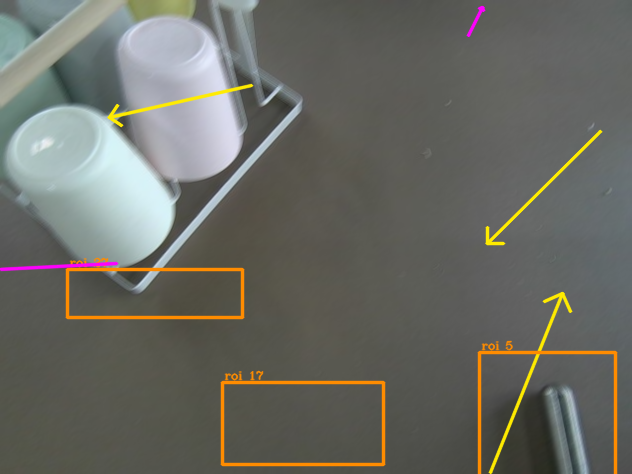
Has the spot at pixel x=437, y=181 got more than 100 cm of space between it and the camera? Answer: No.
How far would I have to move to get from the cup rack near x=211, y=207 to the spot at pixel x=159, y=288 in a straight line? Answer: ~8.2 cm.
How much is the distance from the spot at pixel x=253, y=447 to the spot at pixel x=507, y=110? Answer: ~39.3 cm.
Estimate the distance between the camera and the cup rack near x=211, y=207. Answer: ~40.3 cm.
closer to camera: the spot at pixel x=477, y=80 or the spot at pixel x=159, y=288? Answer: The spot at pixel x=159, y=288.
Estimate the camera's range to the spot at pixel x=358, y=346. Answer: ~37.7 cm.
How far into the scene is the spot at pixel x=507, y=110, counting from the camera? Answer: ~46.4 cm.
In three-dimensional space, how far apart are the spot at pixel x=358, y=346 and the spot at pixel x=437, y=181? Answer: ~17.2 cm.
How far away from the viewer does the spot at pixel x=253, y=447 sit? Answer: ~34.7 cm.
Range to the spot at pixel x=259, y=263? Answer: ~39.4 cm.
